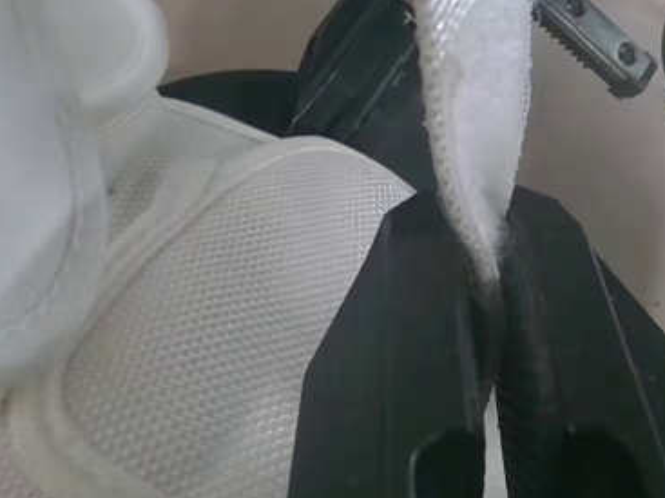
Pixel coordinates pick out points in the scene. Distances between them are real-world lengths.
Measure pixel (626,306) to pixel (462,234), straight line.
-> 1.7 centimetres
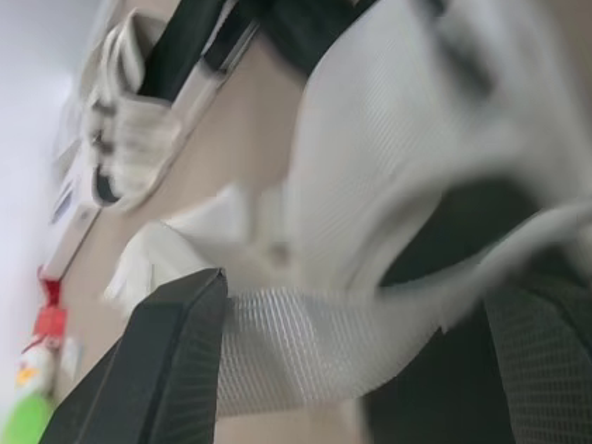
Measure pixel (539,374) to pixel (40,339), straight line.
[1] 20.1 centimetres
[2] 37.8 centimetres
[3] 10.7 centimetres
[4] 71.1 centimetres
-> 4
